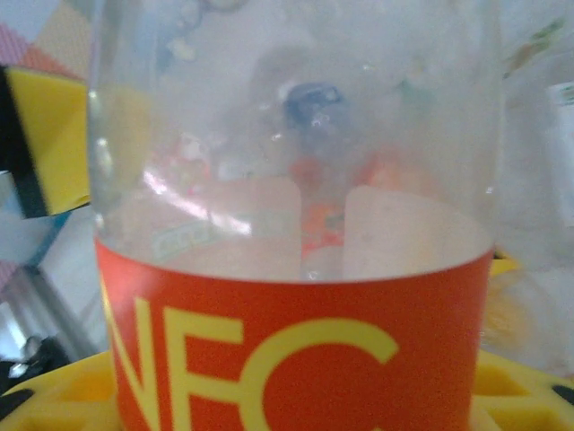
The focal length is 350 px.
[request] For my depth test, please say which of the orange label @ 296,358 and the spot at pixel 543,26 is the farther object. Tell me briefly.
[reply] The spot at pixel 543,26 is further away.
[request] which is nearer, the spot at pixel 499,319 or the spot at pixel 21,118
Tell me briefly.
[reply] The spot at pixel 21,118 is closer to the camera.
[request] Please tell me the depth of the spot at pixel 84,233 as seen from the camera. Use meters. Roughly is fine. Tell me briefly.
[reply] About 0.58 meters from the camera.
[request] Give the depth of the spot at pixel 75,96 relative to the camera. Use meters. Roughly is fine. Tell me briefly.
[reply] Roughly 0.13 meters from the viewpoint.
